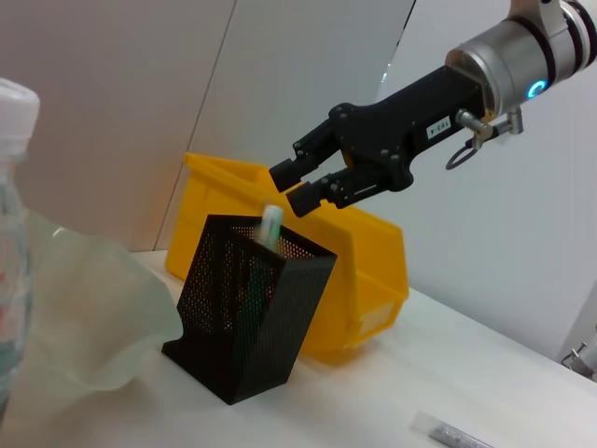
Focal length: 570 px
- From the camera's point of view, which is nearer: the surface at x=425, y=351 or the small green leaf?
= no small green leaf in view
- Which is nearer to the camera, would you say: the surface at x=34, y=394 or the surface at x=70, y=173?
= surface at x=34, y=394
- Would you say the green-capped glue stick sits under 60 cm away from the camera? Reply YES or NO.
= YES
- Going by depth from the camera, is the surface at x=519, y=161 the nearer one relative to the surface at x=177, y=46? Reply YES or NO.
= NO
